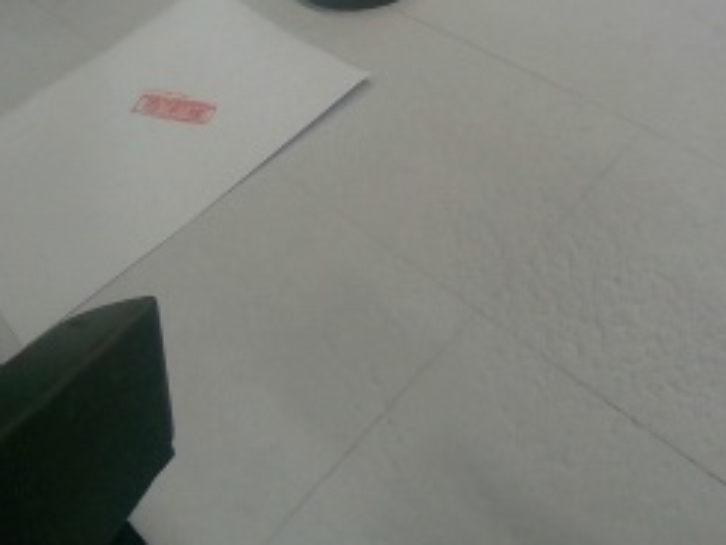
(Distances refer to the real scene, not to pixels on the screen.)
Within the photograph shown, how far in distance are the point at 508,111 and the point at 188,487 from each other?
163 millimetres

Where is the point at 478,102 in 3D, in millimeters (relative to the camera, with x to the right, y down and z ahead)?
(43, -63, 236)

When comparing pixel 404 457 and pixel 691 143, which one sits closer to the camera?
pixel 404 457

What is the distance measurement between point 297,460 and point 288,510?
0.013 meters

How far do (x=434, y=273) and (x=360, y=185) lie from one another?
4.6 centimetres

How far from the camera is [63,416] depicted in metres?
0.071

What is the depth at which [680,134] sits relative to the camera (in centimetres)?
21.1

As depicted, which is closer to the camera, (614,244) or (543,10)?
(614,244)

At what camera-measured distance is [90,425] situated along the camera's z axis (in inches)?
2.97

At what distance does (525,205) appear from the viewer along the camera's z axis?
208 mm

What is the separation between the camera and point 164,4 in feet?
0.999

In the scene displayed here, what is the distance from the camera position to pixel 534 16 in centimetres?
25.6

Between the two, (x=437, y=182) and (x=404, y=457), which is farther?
(x=437, y=182)

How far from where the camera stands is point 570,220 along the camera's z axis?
0.662ft

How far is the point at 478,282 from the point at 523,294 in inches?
0.55

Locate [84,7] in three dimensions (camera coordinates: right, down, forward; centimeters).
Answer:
(-12.8, -12.4, 31.3)

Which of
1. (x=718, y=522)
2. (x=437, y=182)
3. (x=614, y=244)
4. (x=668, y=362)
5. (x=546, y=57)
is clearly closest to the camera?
(x=718, y=522)

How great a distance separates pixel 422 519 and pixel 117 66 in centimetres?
22.8

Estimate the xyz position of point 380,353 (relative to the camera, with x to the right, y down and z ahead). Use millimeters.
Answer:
(6, 24, 190)

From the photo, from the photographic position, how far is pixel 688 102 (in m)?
0.218

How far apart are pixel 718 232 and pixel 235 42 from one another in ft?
0.672

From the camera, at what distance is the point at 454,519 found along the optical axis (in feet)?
0.529

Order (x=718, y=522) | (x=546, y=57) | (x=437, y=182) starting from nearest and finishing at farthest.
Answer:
(x=718, y=522), (x=437, y=182), (x=546, y=57)
